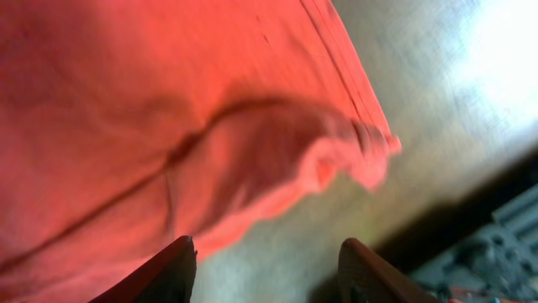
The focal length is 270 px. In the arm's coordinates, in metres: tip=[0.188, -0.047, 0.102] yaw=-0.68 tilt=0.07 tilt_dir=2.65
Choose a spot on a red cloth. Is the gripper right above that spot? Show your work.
Red cloth: pixel (186, 105)
Spot straight below the gripper: (278, 133)
Offset right in the image ~ -0.066 m
Offset up in the image ~ 0.018 m
Image right, in the arm's axes = (cos(yaw), sin(yaw)) = (cos(-0.68), sin(-0.68)) = (0.778, -0.629)
Image up, in the arm's axes = (-sin(yaw), cos(yaw)) = (0.629, 0.778)
Move = offset right * image right + offset up * image up = -0.066 * (0.778, -0.629) + 0.018 * (0.629, 0.778) = (-0.040, 0.056) m
Goal = tip + move = (0.188, -0.047) + (-0.040, 0.056) = (0.148, 0.009) m
Distance to move = sqrt((-0.040)**2 + 0.056**2) = 0.069 m
Lined up (within 0.02 m)? 0.069 >= 0.02, so no
